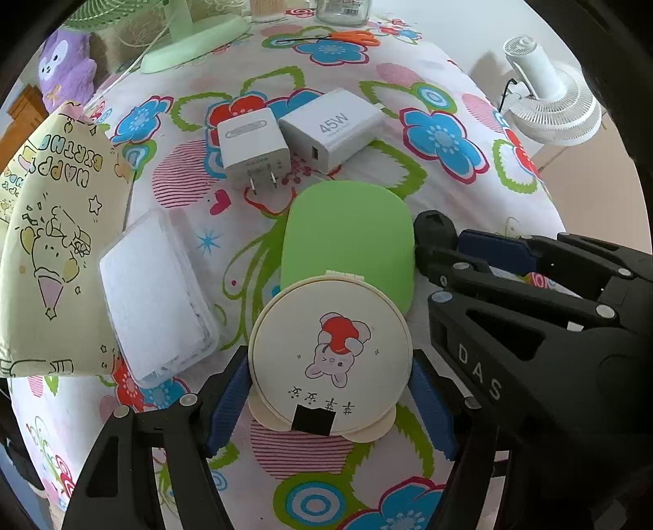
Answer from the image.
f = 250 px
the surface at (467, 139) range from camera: 17.0 cm
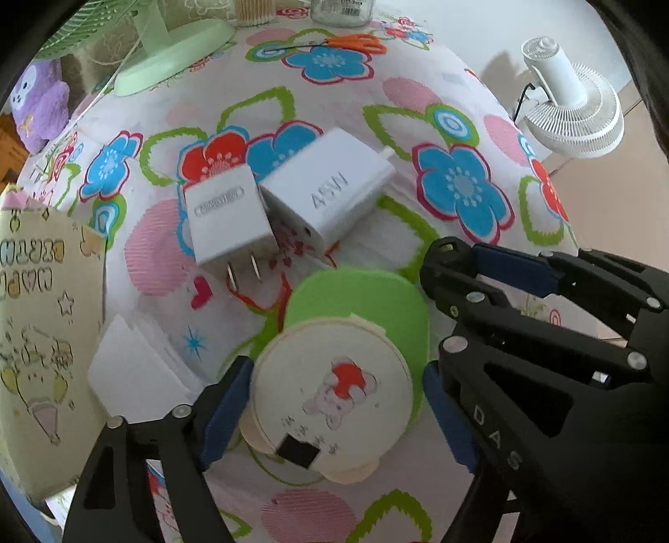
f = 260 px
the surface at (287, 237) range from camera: 13.5 cm
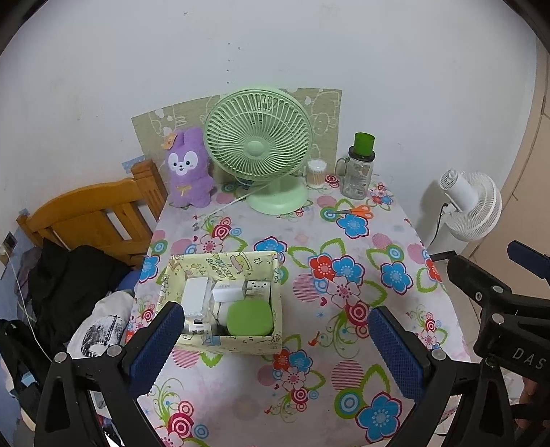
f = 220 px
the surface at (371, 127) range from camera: 59.9 cm
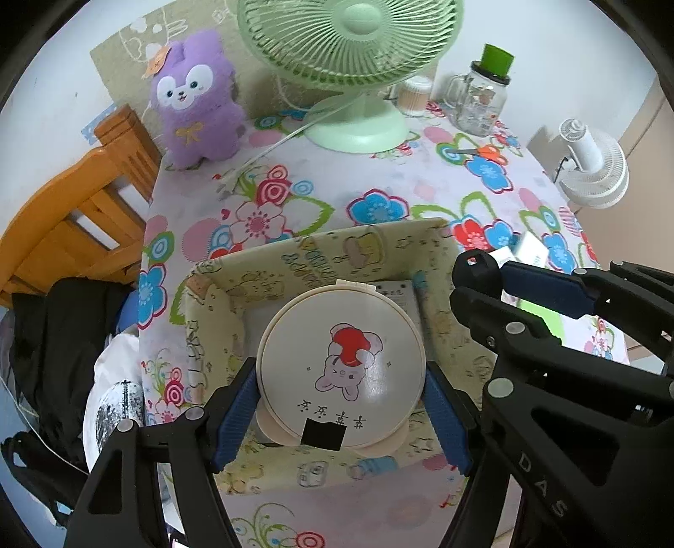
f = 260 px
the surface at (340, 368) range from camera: 10.5 cm
